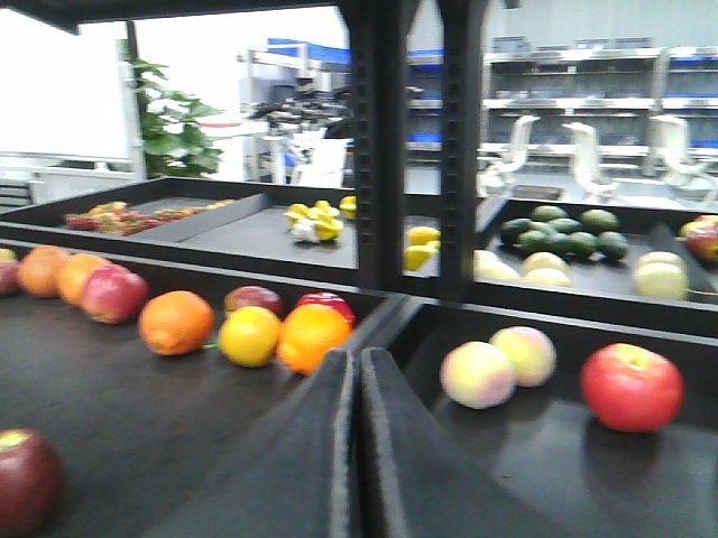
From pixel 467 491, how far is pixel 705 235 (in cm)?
130.1

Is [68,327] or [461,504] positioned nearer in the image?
[461,504]

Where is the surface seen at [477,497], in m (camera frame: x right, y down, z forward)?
(0.014, 0.029, 0.067)

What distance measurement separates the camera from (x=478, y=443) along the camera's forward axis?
595 mm

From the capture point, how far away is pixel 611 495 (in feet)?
1.703

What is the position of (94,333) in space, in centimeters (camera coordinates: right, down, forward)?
(-41.1, 12.8, 87.8)

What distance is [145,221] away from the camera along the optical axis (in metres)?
1.514

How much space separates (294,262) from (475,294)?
13.12 inches

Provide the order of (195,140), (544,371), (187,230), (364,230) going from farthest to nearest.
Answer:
(195,140)
(187,230)
(364,230)
(544,371)

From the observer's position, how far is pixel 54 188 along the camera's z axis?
2.066 meters

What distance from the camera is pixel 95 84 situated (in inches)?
72.28

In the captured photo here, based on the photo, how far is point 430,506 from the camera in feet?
0.211

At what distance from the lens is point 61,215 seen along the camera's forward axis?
1.571 m

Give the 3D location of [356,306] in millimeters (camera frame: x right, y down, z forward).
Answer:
(-1, 84, 850)

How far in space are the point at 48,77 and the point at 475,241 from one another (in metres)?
1.733

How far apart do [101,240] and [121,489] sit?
0.772m

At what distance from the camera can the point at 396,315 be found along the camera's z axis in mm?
761

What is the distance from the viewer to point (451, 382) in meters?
0.644

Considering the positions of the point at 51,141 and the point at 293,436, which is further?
the point at 51,141

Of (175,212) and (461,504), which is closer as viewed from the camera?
(461,504)

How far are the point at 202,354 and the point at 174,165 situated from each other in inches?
83.90

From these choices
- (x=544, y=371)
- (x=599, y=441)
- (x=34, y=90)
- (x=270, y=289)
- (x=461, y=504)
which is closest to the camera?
(x=461, y=504)

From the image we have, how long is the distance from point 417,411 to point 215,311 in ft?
2.967
